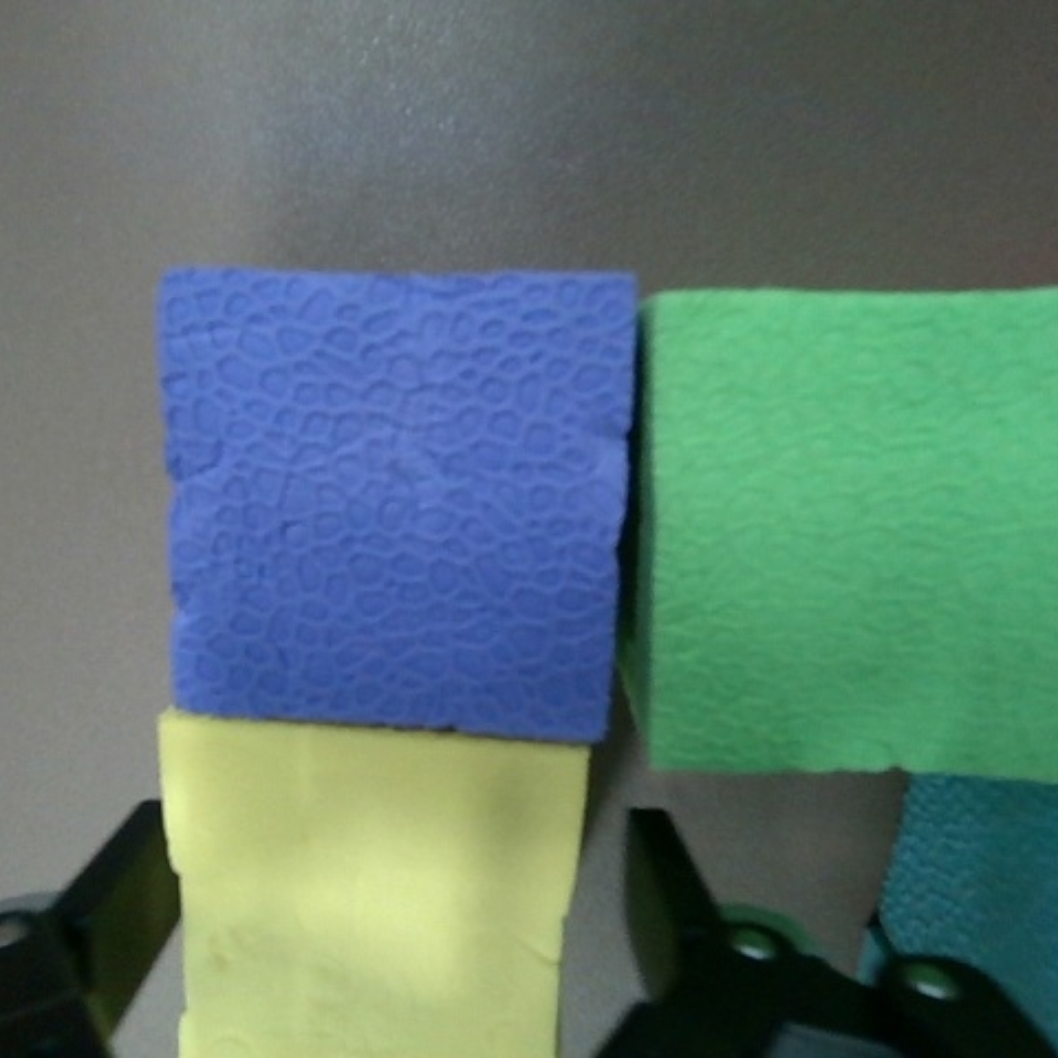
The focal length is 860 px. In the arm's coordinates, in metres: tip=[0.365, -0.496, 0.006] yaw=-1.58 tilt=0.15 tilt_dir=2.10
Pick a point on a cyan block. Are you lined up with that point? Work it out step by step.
Cyan block: at (1026, 904)
Going straight down, the gripper lands at: (405, 861)
Offset right in the picture ≈ 0.097 m
Offset up in the picture ≈ 0.015 m, after correcting for the viewing angle (in raw pixels, the point is below the landing spot)
Picture right, in the arm's axes = (cos(yaw), sin(yaw)) = (cos(-1.58), sin(-1.58)) = (-0.009, -1.000)
Picture up, in the arm's axes = (-sin(yaw), cos(yaw)) = (1.000, -0.009)
Move = offset right × picture right + offset up × picture up = 0.097 × (-0.009, -1.000) + 0.015 × (1.000, -0.009) = (0.014, -0.097) m
Goal = tip + move = (0.365, -0.496) + (0.014, -0.097) = (0.379, -0.593) m
Length of the move = √(0.014² + (-0.097)²) = 0.098 m
Lined up (within 0.02 m)? 0.098 ≥ 0.02, so no
